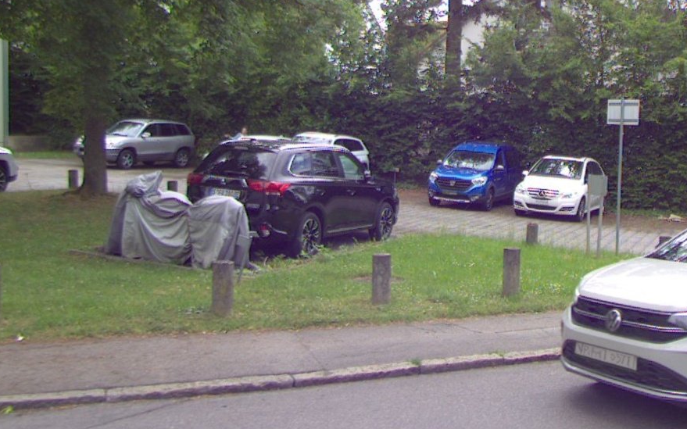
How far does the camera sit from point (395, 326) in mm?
7650

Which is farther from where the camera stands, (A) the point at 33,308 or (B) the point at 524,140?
(B) the point at 524,140

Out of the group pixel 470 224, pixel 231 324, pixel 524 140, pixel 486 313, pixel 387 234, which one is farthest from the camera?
pixel 524 140

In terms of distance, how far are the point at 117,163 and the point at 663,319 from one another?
2386cm

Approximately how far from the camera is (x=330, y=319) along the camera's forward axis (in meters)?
7.76

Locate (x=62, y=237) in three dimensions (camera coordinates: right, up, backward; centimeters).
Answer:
(-403, -32, -1189)

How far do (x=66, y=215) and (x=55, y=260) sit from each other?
3839 mm

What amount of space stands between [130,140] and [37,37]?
454 inches

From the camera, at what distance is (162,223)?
34.6ft

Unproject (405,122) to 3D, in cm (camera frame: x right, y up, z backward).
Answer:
(213, 299, -2588)

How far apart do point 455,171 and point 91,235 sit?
34.5ft

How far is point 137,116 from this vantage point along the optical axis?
28319 mm

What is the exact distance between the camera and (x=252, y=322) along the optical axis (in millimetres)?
7621

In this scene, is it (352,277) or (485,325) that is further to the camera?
(352,277)

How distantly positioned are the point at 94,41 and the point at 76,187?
367cm

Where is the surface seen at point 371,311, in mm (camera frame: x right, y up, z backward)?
(306, -960, -7990)

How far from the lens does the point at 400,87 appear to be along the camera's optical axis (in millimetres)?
24821

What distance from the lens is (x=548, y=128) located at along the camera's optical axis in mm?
23363

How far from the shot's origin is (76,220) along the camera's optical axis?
13.5 meters

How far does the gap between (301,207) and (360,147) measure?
45.8ft

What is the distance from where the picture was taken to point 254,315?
7829mm

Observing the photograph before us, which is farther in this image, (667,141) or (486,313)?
(667,141)

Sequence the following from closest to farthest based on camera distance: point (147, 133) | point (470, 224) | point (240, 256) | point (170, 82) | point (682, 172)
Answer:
point (240, 256), point (470, 224), point (682, 172), point (147, 133), point (170, 82)
